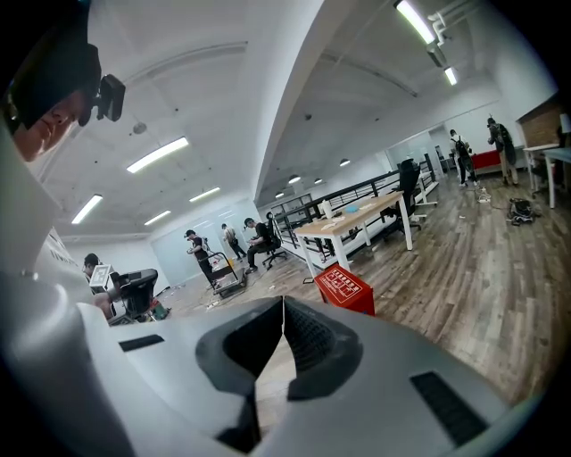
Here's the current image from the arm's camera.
distance from camera to the point at (283, 253) (m)?
Answer:
3.5 m
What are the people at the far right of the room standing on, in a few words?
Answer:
The wood-look floor
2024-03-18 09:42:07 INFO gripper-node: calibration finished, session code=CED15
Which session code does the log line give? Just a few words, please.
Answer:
Session code CED15
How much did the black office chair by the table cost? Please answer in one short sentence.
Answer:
I can't tell its price from the photo.
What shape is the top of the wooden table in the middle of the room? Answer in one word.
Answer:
Rectangular
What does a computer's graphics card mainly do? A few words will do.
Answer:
Renders images for display
